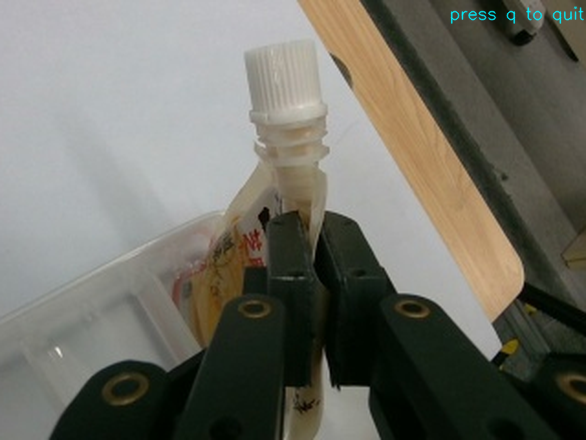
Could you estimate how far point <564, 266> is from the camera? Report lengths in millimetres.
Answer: Roughly 1328mm.
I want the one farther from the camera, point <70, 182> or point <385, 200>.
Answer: Point <385, 200>.
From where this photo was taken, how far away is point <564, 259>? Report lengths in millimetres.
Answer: 1325mm, roughly.
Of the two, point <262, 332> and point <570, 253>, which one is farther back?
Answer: Point <570, 253> is further.
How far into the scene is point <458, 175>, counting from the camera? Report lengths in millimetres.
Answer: 368mm from the camera.
